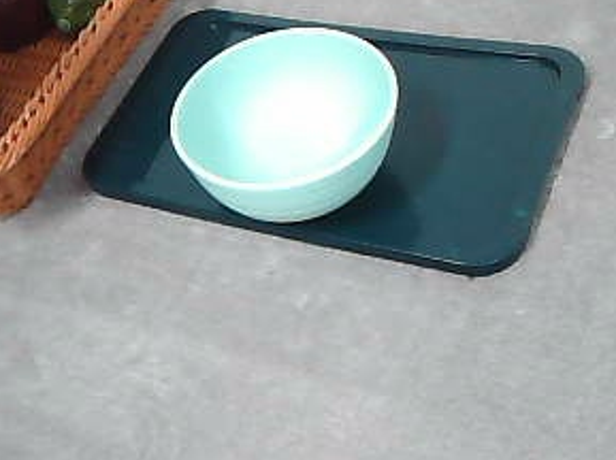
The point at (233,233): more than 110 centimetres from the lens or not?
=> no
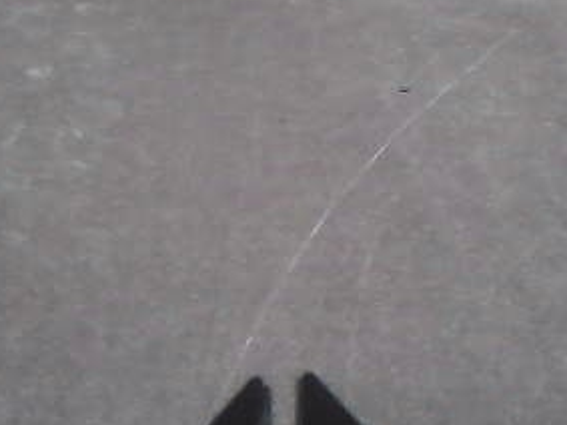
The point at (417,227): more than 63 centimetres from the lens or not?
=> no
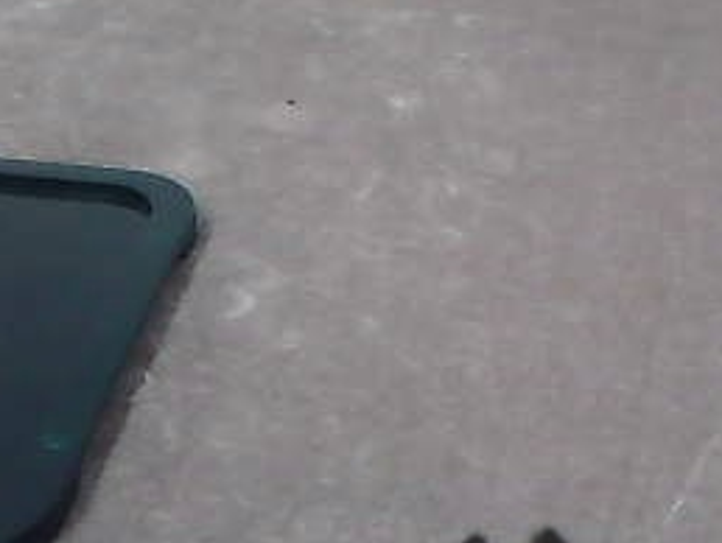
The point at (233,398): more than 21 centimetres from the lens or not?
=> yes
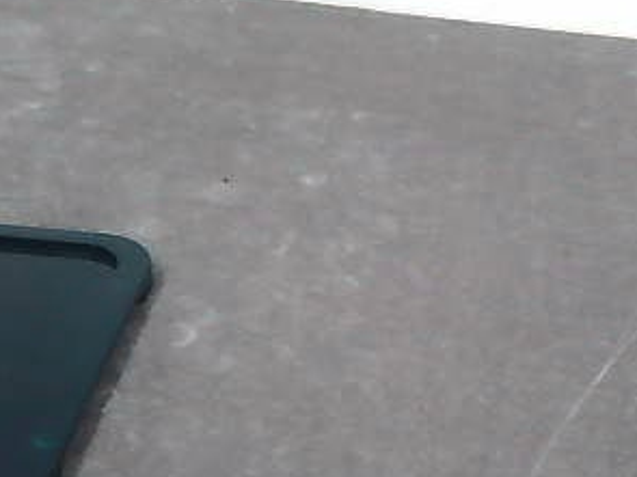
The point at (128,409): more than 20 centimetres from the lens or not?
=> yes
